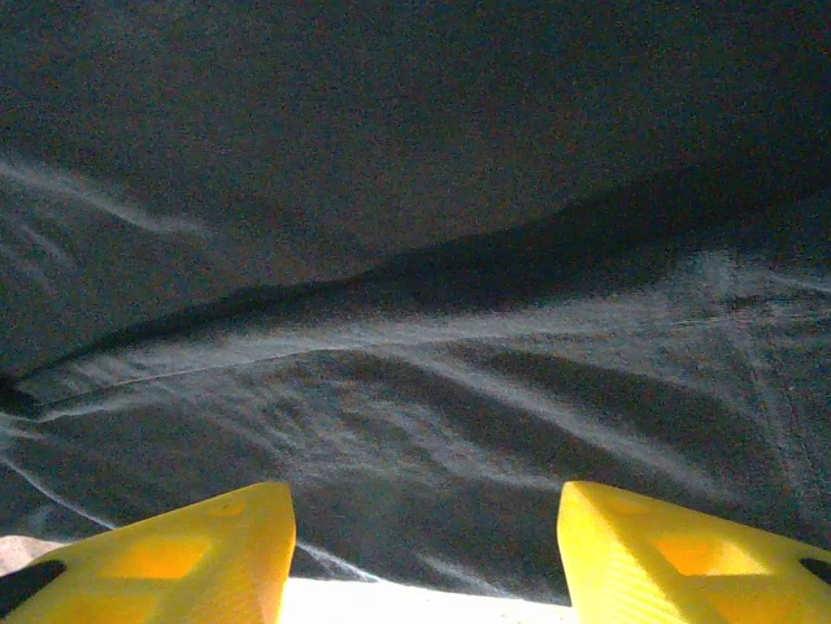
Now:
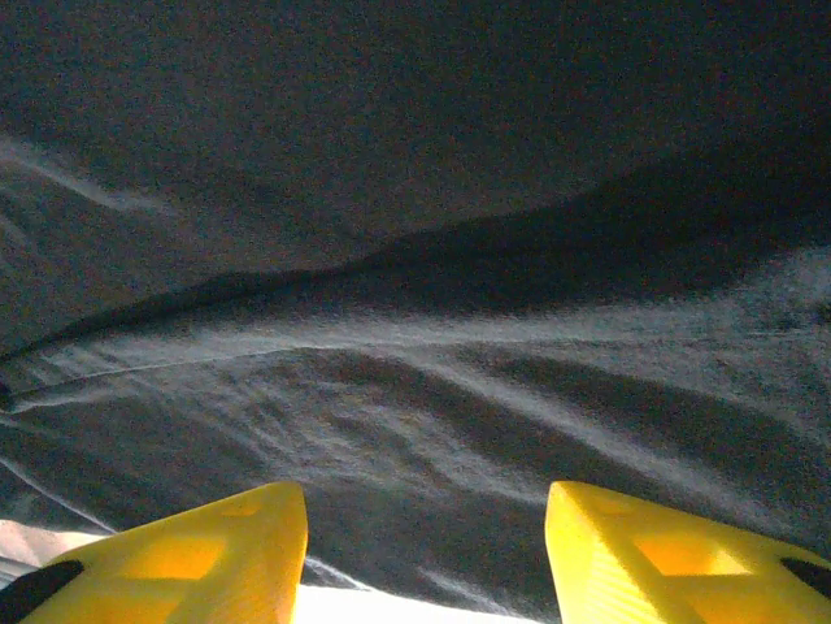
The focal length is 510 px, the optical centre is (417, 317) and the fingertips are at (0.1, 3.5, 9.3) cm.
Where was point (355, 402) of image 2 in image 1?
[362, 398]
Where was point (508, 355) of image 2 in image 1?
[492, 350]
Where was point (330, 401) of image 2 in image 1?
[340, 398]
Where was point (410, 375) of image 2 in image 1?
[411, 371]
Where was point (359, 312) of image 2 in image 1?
[368, 313]
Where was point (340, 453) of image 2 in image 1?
[348, 446]
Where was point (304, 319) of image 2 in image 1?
[322, 321]
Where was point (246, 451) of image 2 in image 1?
[260, 450]
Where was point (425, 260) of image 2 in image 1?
[426, 270]
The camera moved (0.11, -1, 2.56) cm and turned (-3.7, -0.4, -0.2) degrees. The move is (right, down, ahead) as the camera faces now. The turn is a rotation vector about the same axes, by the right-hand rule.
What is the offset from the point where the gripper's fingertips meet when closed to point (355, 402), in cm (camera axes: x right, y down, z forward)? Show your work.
Match in image 1: (362, 398)
Lens distortion: small
Without the rotation = (362, 398) rotated by (3.7, 0.4, 0.2) degrees = (366, 364)
Disparity in y = 364 − 402 = -38 px
Pixels from centre = 364 − 317 = 47 px
Depth = (focal length × move down − pixels from centre × move ahead) ÷ disparity = (510 × (-1) − 47 × 2.56) ÷ (-38) = (-510 − 120.32) ÷ (-38) = -630.32 ÷ (-38) = 16.6 cm
Right of the camera = (x − centre x) × depth ÷ focal length = (355 − 417) × 16.6 ÷ 510 = -2.0 cm
Down from the camera = (y − centre y) × depth ÷ focal length = (402 − 317) × 16.6 ÷ 510 = 2.8 cm
Offset = (right, down, depth) − fingertips = (-2.0, 2.8, 16.6) − (0.1, 3.5, 9.3) = (-2.1, -0.7, 7.3) cm
Would closing now pinch that exact spot? no
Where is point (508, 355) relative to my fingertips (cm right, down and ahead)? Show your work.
Match in image 1: (492, 350)
Lens distortion: small
Without the rotation = (492, 350) rotated by (3.7, 0.4, 0.2) degrees = (495, 317)
Disparity in y = 317 − 355 = -38 px
Pixels from centre = 317 − 317 = 0 px
Depth = (focal length × move down − pixels from centre × move ahead) ÷ disparity = (510 × (-1) − 0 × 2.56) ÷ (-38) = (-510 − 0) ÷ (-38) = -510 ÷ (-38) = 13.4 cm
Right of the camera = (x − centre x) × depth ÷ focal length = (508 − 417) × 13.4 ÷ 510 = 2.4 cm
Down from the camera = (y − centre y) × depth ÷ focal length = (355 − 317) × 13.4 ÷ 510 = 1.0 cm
Offset = (right, down, depth) − fingertips = (2.4, 1.0, 13.4) − (0.1, 3.5, 9.3) = (2.3, -2.5, 4.1) cm
Would closing now pinch that exact spot? no
